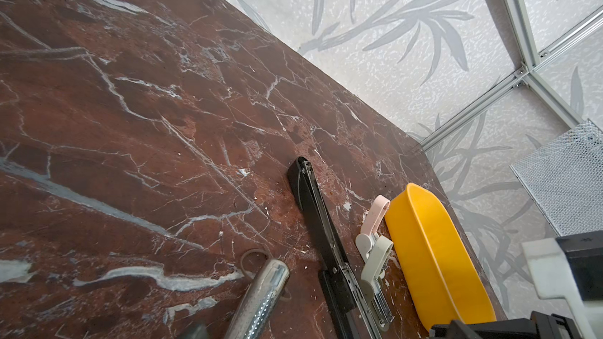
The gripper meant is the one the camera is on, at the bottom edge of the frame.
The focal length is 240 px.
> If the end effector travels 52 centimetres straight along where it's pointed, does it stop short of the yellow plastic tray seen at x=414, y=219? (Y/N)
N.
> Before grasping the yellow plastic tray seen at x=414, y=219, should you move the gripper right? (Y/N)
Y.
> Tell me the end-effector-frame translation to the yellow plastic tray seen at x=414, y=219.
Right: 14.5 centimetres, down: 11.6 centimetres, forward: 26.7 centimetres.
